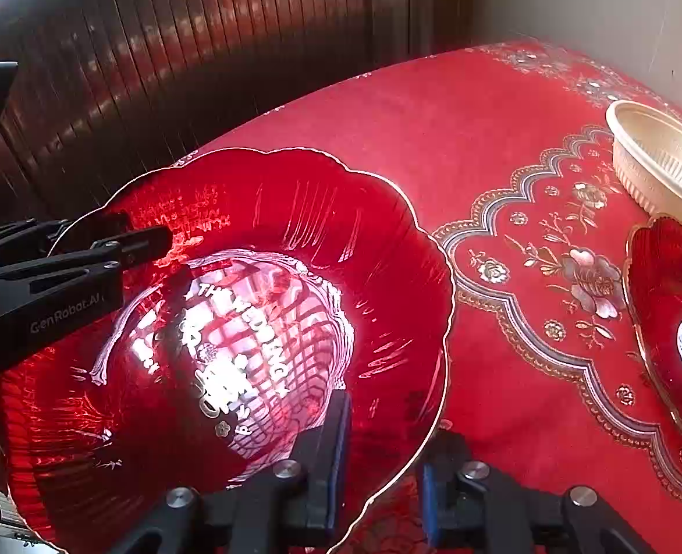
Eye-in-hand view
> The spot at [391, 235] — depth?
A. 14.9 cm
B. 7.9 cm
A
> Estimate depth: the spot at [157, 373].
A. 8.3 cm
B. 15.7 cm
B
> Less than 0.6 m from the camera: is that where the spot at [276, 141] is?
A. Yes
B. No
A
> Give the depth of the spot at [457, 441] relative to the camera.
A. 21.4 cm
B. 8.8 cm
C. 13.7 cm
B
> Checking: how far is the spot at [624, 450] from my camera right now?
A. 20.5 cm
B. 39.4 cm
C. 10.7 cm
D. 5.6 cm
C
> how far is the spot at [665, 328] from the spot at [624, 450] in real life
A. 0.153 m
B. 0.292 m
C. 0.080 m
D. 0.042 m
C
